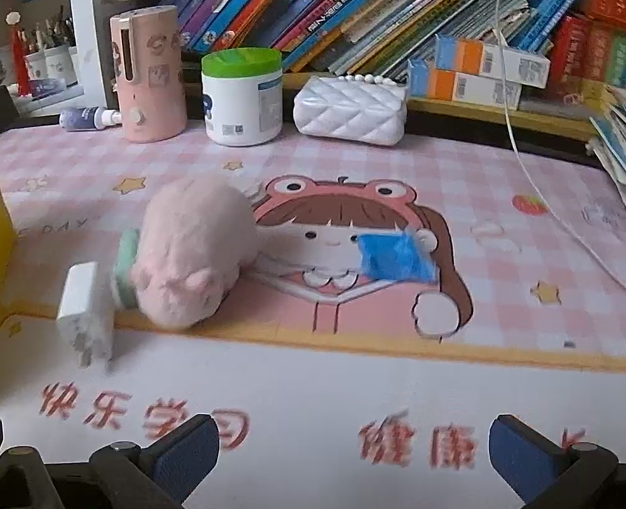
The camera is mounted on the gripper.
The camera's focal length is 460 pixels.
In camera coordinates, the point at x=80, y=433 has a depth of 236 millimetres.
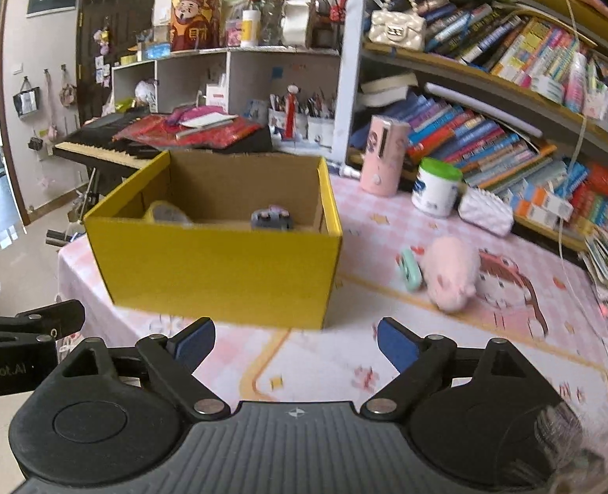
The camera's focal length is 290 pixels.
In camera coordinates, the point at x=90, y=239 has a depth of 234 millimetres.
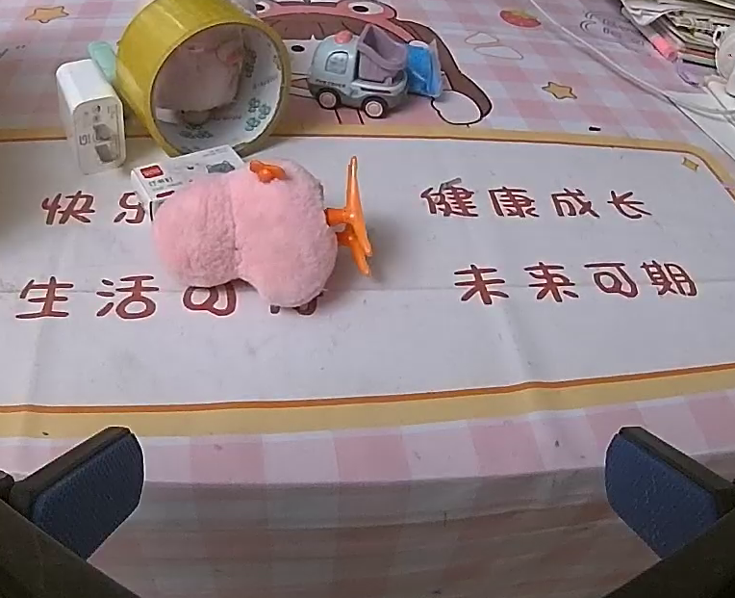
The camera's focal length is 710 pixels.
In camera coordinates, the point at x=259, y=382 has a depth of 284 millimetres.
